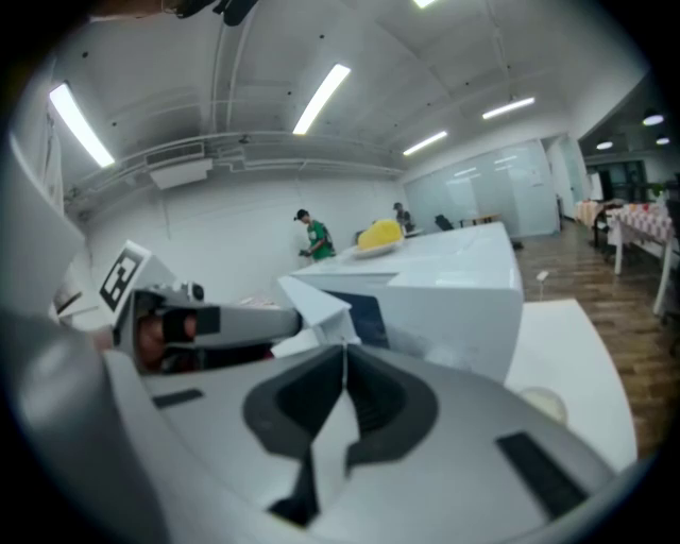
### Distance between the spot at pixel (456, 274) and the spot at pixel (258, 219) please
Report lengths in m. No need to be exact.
3.31 metres

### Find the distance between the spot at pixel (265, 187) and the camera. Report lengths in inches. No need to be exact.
112 inches

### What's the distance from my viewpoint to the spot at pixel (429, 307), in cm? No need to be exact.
11 centimetres

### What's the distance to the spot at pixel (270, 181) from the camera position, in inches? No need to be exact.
114 inches

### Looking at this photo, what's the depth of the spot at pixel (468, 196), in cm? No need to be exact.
361 centimetres

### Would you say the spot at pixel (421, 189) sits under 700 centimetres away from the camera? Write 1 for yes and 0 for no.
1

